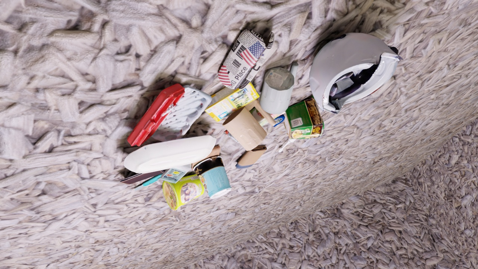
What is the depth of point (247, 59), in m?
0.75
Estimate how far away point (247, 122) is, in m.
0.93
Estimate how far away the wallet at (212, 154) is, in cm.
117.4
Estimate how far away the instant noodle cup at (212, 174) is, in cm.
118.0
